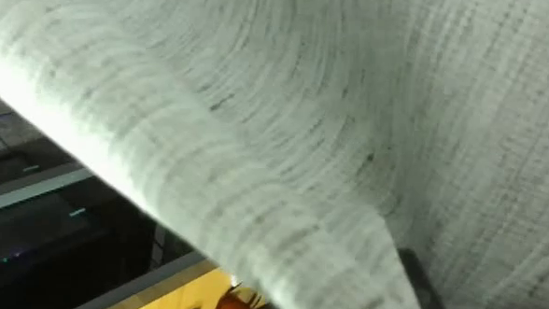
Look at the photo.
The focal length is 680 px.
> As seen in the photo, which lies farther from the camera: point (474,214) or point (32,207)?
Point (32,207).
> What's the range from the camera to point (71,171)? No need to be exact. Say it as you would aloud.
Two hundred eight centimetres.
> I want to know how far point (3,297) is from the camera. No need to be exact. Say it as you would aloud.
One hundred sixty-nine centimetres.
> Distance between point (6,261) and point (474,214) please
No need to be exact. Say it as you would aloud.
One hundred eighty-two centimetres.
> Less than 300 centimetres between the lens and point (6,261)? Reply YES or NO.
YES.
> Does the camera see point (4,302) from a shorter distance than point (62,97)? Reply YES or NO.
NO.
